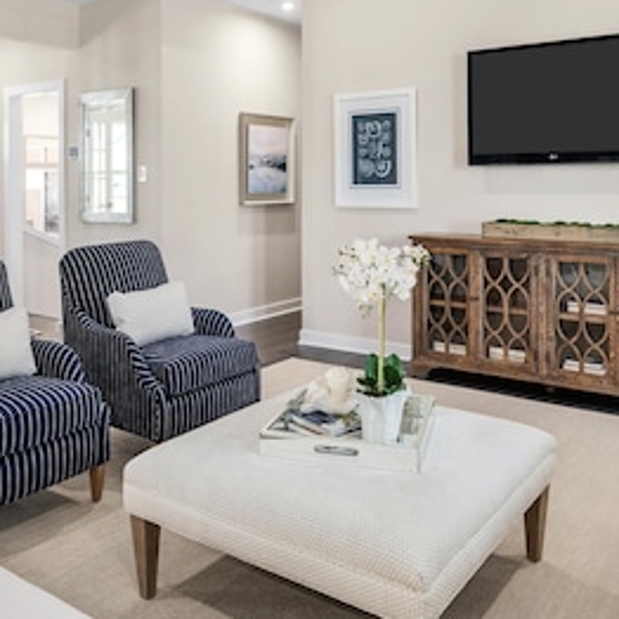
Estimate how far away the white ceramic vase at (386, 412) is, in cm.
205.5
